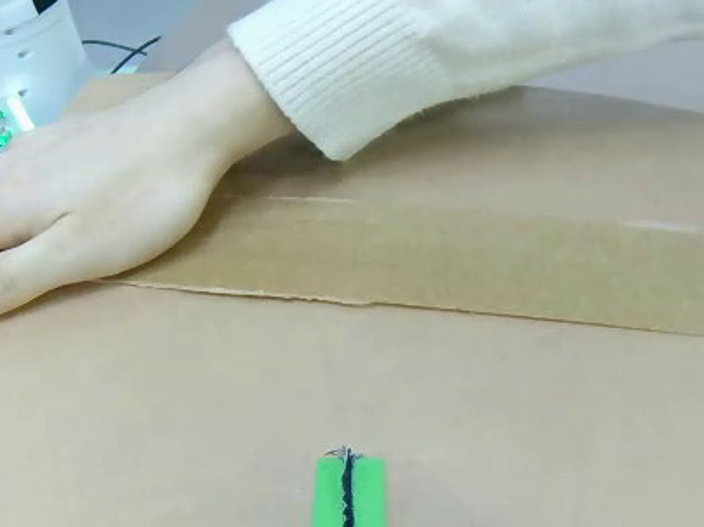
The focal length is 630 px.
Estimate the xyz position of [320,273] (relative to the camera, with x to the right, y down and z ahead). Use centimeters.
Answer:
(-1.0, 0.3, 21.2)

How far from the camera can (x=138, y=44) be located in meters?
2.301

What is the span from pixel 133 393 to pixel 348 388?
0.065 meters

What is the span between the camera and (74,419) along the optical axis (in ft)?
0.576

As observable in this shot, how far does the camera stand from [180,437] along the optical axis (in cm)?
17.2

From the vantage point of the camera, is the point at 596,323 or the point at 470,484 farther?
the point at 596,323

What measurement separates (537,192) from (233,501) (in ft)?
0.522

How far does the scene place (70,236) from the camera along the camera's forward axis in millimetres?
198

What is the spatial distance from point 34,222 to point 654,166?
0.246 m

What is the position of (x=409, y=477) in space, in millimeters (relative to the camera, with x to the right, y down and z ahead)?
(15, 55, 158)

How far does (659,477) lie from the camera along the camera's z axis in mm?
156

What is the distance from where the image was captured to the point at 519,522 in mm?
147

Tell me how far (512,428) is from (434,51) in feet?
0.407

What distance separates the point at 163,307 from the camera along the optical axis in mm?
204

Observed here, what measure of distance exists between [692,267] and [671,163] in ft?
0.211

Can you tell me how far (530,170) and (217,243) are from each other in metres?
0.126

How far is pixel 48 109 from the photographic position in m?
0.628

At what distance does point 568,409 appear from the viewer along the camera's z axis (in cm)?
17.2

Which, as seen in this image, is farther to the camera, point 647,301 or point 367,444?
point 647,301

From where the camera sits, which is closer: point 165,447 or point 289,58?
point 165,447

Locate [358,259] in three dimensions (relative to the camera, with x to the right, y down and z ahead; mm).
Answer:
(2, -2, 216)
